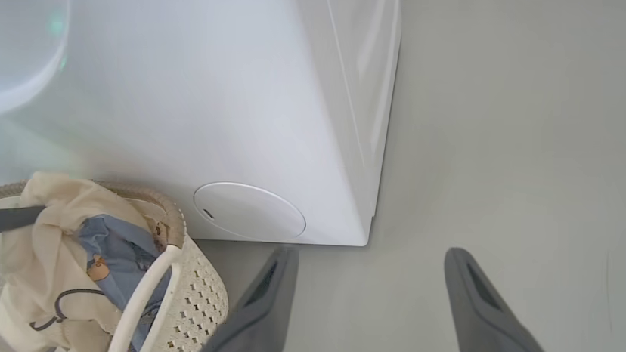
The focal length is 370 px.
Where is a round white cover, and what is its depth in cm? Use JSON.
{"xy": [249, 210], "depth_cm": 34.6}
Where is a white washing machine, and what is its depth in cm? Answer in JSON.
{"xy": [215, 77], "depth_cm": 21.9}
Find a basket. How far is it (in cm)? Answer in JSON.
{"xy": [193, 304], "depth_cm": 30.6}
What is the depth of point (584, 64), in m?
0.509
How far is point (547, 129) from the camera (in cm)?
45.5
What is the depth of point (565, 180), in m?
0.410
